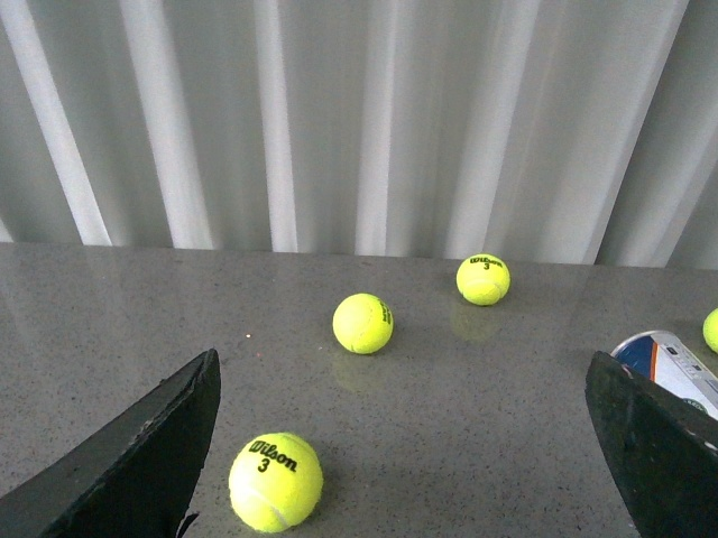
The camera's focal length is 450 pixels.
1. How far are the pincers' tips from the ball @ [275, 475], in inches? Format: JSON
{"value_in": 9.5}
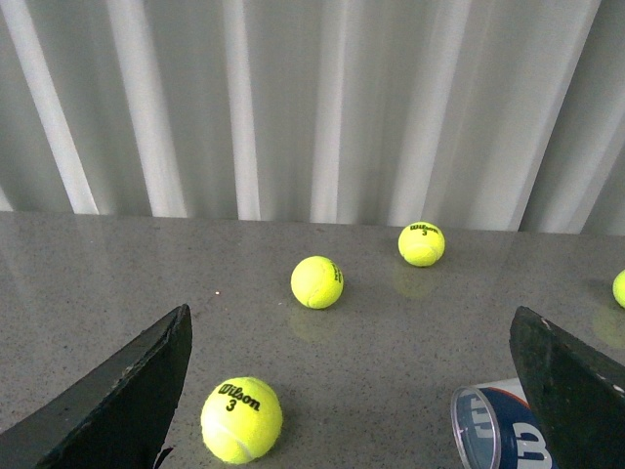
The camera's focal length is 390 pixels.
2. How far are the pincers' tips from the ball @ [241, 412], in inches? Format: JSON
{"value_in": 9.6}
